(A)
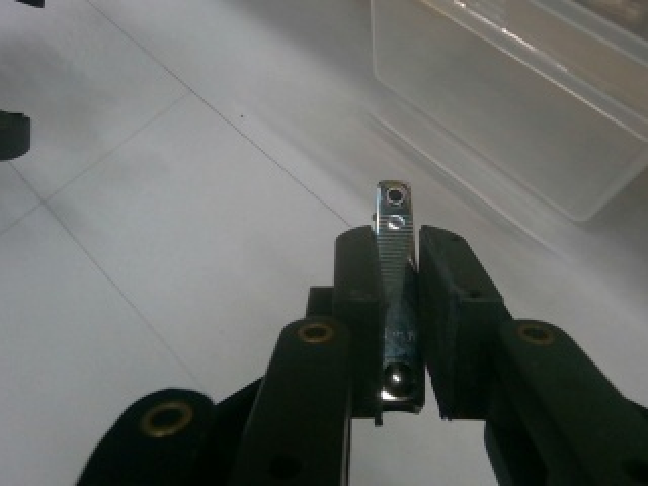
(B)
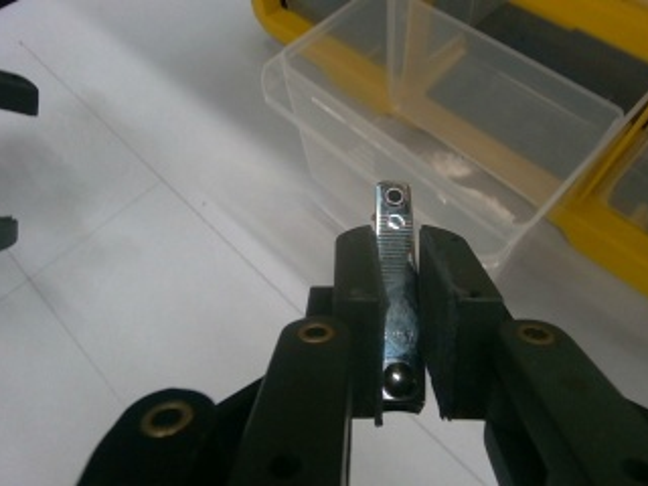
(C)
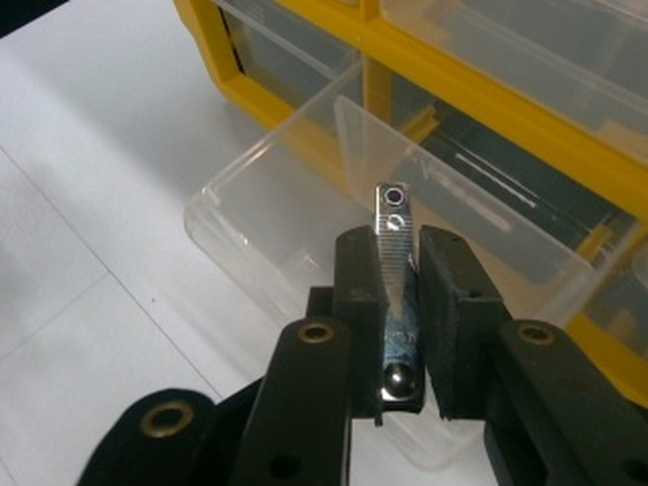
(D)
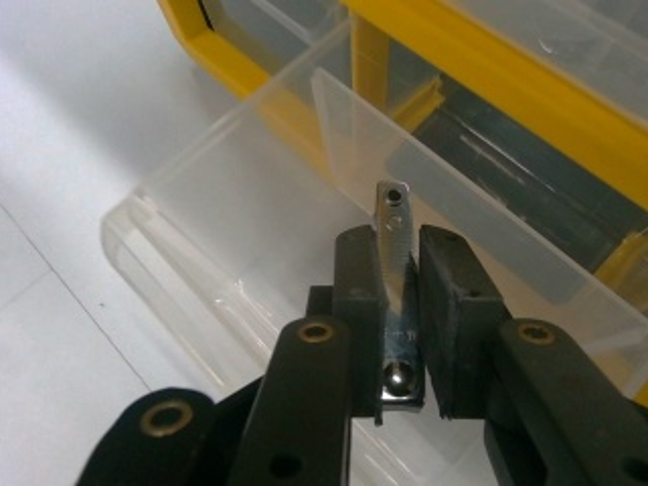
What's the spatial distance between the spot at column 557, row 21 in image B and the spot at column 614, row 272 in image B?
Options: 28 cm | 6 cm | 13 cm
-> 13 cm
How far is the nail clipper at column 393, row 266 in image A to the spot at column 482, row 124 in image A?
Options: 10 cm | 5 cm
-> 10 cm
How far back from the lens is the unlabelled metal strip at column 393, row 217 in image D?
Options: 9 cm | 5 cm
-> 9 cm
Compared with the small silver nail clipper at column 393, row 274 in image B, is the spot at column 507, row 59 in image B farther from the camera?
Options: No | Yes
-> Yes
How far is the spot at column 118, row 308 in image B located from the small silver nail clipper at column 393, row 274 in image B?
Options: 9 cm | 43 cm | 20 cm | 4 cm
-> 20 cm
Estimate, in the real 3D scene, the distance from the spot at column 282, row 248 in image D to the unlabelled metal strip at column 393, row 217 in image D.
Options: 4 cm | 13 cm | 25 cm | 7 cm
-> 13 cm
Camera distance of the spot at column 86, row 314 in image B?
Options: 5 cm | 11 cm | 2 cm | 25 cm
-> 25 cm
